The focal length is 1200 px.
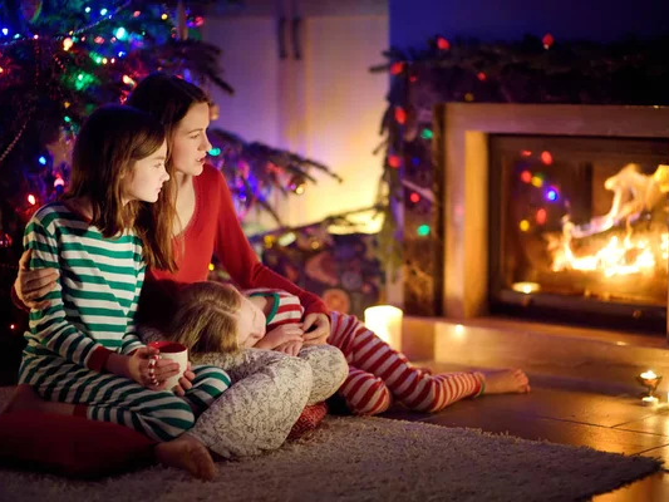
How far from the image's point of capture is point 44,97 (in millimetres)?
3905

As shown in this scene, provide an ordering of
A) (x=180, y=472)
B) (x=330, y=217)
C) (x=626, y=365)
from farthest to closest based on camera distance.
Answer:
(x=330, y=217) → (x=626, y=365) → (x=180, y=472)

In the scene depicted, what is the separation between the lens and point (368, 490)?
9.12ft

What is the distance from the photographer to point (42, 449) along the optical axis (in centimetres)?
286

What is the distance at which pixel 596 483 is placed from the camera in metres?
2.83

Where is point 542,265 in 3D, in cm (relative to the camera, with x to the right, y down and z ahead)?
(80, 6, 461)

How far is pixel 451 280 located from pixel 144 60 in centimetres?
142

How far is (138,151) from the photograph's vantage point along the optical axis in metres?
3.09

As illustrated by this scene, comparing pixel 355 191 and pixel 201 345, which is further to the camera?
pixel 355 191

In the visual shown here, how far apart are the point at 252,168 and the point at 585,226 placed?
1271 millimetres

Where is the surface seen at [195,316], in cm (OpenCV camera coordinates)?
(-37, 17, 315)

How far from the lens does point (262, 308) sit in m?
3.40

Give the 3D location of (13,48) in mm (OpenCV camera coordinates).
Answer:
(-1036, -653, 3875)

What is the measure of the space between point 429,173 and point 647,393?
3.98 feet

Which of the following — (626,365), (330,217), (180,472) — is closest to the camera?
(180,472)

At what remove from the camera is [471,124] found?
449cm

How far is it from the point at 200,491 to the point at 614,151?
7.13ft

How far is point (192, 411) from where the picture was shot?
302 centimetres

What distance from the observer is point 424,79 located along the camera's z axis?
14.8 feet

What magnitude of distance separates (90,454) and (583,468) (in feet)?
3.93

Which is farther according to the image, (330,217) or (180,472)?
(330,217)

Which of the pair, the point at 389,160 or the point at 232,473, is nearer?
the point at 232,473

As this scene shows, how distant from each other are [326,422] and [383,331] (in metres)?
0.87
